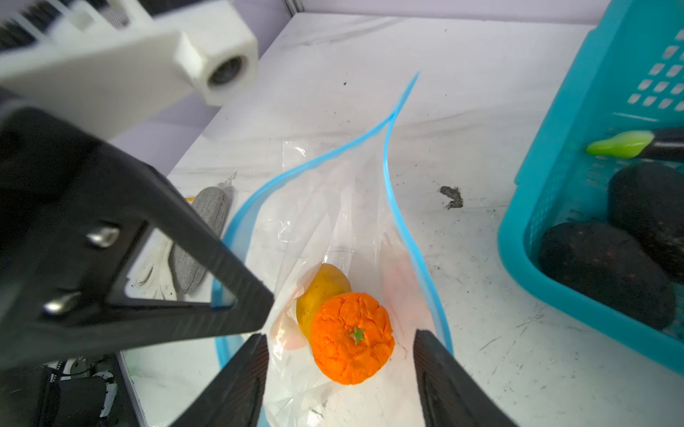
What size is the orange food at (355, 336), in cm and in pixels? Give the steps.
True size ~ 5.9 cm
Edges: (312, 348), (391, 328)
Size in the image = sqrt((391 - 312)**2 + (348 - 328)**2) = 81 px
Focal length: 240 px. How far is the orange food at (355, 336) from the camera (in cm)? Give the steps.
Depth = focal length * true size / size in the image = 240 * 5.9 / 81 = 17.5 cm
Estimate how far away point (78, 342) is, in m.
0.075
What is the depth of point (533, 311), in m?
0.215
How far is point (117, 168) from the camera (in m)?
0.078
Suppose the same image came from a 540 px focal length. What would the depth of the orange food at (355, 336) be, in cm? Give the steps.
Depth = focal length * true size / size in the image = 540 * 5.9 / 81 = 39.3 cm
